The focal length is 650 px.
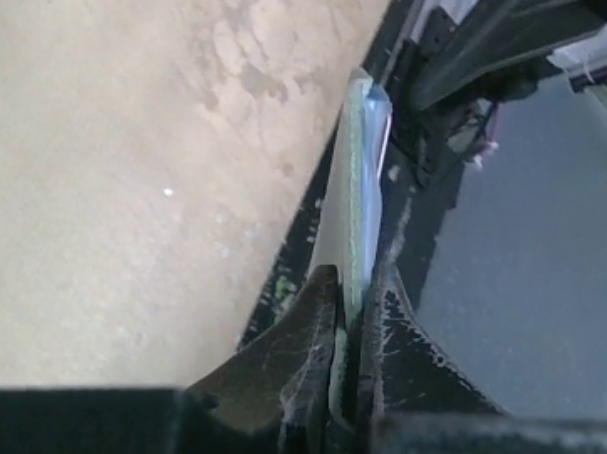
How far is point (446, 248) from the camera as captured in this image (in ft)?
2.08

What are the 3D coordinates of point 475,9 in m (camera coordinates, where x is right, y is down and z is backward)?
(0.049, -0.062, -0.178)

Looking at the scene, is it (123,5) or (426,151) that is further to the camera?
(426,151)

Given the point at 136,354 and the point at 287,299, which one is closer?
the point at 136,354

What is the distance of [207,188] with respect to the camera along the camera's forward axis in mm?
475

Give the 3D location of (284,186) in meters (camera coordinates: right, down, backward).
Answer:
(-0.014, -0.032, -0.522)

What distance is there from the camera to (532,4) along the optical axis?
0.18 m

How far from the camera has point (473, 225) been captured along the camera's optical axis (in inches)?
26.48

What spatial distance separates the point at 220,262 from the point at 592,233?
0.60 metres

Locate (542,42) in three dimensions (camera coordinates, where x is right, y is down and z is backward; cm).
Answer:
(8.0, -6.1, -20.5)

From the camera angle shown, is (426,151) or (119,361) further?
(426,151)

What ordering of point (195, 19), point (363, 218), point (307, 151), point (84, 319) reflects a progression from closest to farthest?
point (363, 218) < point (84, 319) < point (195, 19) < point (307, 151)

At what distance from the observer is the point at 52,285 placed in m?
0.40

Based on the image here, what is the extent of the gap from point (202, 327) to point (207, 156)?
120 mm

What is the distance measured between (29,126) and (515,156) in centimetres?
54.8

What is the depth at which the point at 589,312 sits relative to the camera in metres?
0.81

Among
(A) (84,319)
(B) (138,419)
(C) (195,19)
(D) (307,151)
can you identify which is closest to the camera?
(B) (138,419)

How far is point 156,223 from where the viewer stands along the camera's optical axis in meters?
0.45

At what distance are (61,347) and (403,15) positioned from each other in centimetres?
46.8

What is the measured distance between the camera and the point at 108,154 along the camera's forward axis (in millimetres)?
431

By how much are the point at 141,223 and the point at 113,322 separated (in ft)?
0.21

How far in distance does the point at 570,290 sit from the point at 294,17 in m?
0.49

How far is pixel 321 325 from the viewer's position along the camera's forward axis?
0.10 metres
